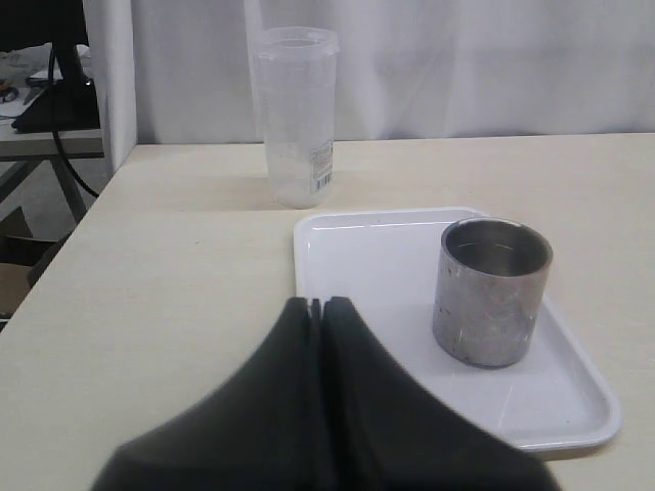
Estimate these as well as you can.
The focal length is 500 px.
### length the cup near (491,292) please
Roughly 0.103 m.

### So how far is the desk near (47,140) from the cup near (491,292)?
Roughly 0.656 m.

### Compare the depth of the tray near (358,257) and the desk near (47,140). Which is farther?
The desk.

